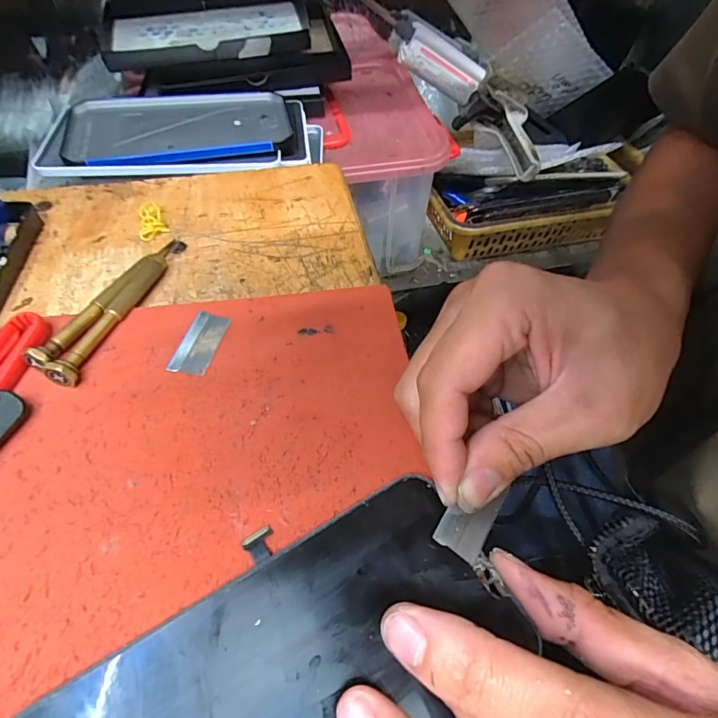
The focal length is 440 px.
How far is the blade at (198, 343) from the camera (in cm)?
22.5
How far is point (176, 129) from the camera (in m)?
0.377
